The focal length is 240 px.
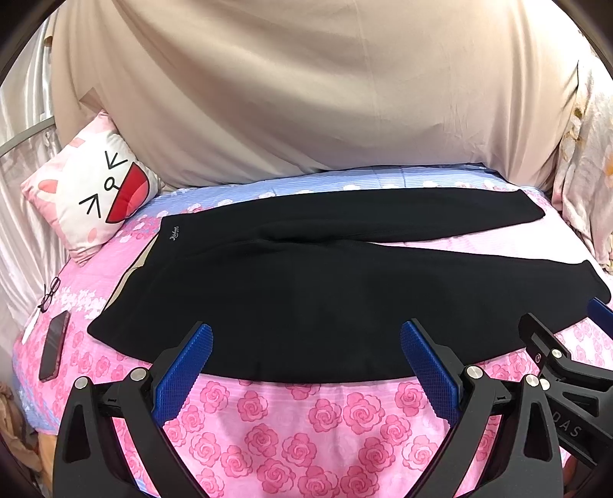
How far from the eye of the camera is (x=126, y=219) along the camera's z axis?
1.865ft

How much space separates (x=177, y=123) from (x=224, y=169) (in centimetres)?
18.5

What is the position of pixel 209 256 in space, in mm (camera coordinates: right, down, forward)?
(-165, -3, 371)

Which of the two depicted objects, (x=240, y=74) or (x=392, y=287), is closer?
(x=392, y=287)

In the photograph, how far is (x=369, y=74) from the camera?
13.38 inches

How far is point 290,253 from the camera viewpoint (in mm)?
351

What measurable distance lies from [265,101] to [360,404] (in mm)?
517

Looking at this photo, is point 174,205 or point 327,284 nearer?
point 327,284

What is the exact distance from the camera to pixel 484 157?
47.6cm

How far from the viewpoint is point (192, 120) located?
0.448m

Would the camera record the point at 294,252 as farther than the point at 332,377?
Yes

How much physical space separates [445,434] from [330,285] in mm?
227

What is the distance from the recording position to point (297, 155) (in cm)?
52.7

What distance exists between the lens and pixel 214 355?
240 millimetres

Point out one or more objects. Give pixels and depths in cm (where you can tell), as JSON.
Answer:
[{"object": "dark phone", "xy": [54, 345]}, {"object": "beige cloth", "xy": [307, 96], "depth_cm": 38.2}, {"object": "bed sheet", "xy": [307, 418], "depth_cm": 18.4}, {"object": "small light logo", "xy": [175, 234], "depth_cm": 45.1}]

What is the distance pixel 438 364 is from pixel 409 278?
0.784 feet

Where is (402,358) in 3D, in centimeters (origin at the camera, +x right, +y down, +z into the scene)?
(9.7, 10.5, 21.7)

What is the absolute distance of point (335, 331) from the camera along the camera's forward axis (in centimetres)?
25.4
